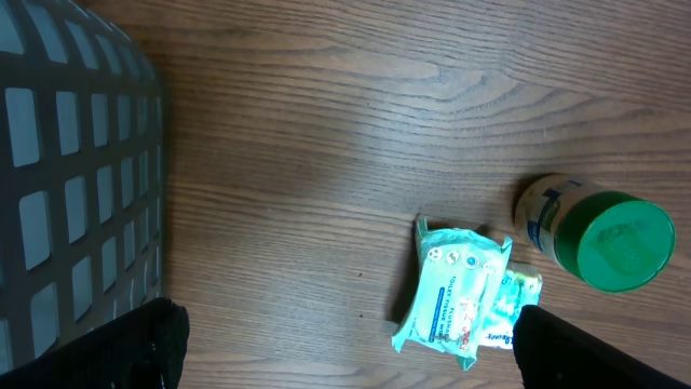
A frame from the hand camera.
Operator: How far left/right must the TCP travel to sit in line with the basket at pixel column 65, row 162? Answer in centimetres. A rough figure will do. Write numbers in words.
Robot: left by eleven centimetres
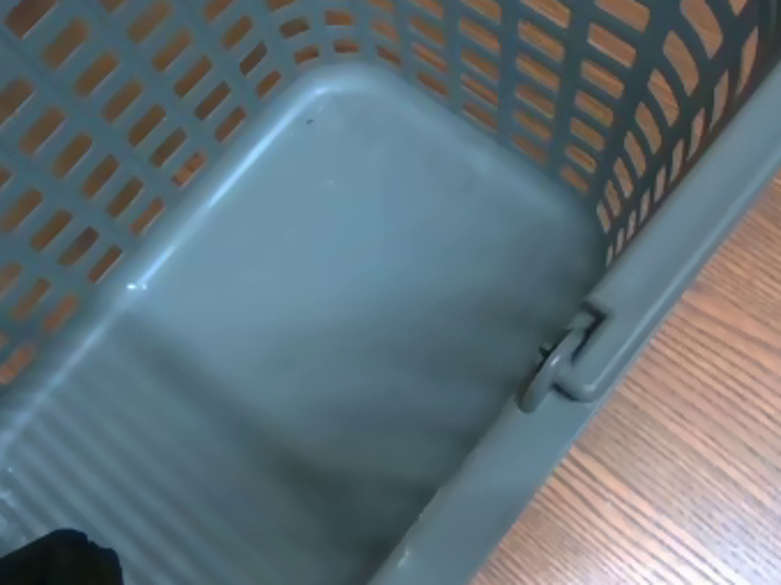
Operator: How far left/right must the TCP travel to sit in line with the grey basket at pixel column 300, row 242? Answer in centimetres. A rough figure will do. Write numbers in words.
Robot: left by ten centimetres
